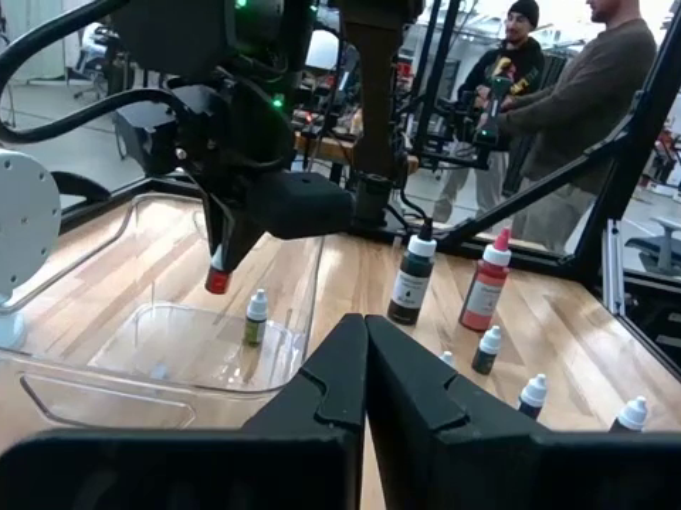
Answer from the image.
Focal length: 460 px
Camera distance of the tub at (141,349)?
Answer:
37.3 centimetres
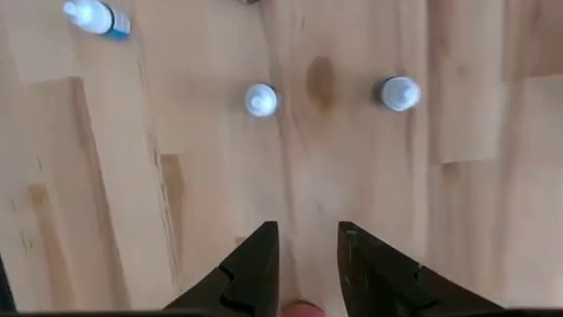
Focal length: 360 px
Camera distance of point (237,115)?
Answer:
23.2 centimetres
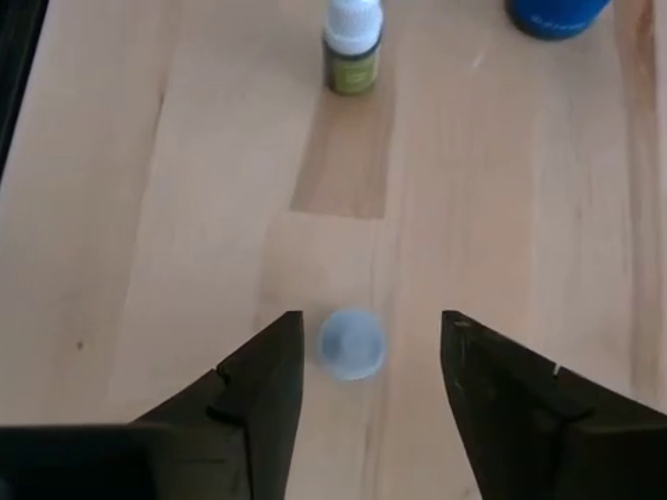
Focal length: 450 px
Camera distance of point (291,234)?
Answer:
15.2 centimetres
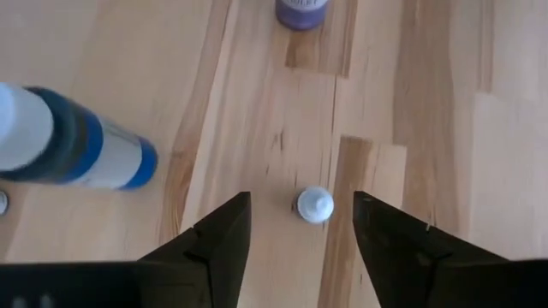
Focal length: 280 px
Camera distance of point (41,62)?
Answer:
17.8 centimetres
